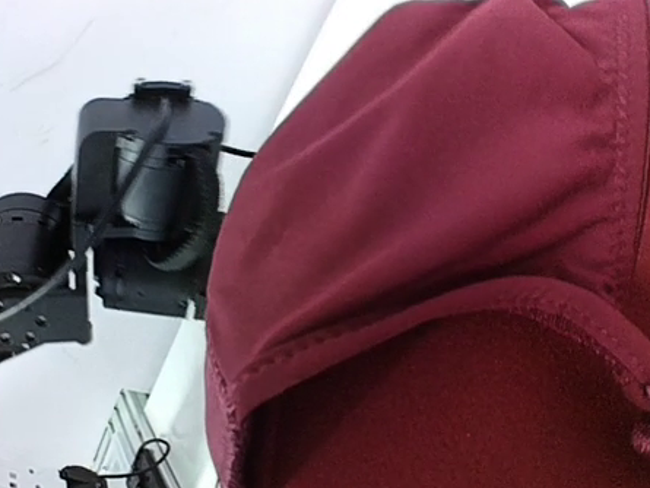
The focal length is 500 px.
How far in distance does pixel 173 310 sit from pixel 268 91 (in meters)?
0.41

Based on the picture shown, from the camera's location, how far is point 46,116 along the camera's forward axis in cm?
46.4

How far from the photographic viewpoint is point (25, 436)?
0.59m

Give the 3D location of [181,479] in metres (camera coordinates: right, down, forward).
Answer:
(-0.164, 0.276, 0.526)

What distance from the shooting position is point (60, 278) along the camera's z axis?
214 mm

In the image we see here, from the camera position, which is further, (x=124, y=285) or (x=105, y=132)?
(x=124, y=285)

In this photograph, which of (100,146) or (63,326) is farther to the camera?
(63,326)

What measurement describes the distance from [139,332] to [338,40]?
44.4 cm

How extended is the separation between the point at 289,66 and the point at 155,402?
0.47 metres

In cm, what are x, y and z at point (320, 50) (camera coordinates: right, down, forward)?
(-0.2, -23.5, 58.1)

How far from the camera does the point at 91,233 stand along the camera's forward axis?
0.714ft

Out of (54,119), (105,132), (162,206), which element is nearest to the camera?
(105,132)

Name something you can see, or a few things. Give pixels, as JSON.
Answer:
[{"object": "bra", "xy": [487, 292]}]

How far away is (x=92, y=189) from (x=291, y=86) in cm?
44.5

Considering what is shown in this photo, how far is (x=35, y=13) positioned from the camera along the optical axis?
1.373 feet

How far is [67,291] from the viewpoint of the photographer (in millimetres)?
216

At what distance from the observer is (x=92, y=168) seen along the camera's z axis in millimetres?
203

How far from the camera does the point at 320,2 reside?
592 millimetres
